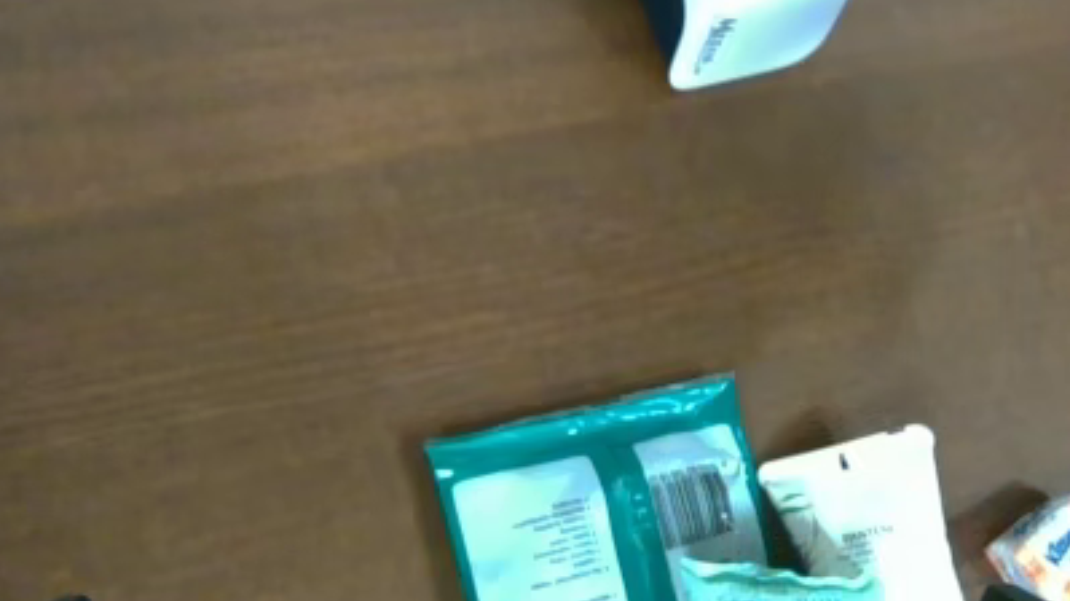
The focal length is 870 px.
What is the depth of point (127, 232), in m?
0.375
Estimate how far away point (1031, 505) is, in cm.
42.1
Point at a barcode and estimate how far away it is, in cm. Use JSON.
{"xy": [687, 492], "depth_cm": 37.5}
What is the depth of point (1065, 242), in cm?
46.5
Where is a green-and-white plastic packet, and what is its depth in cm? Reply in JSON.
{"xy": [599, 492], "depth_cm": 36.4}
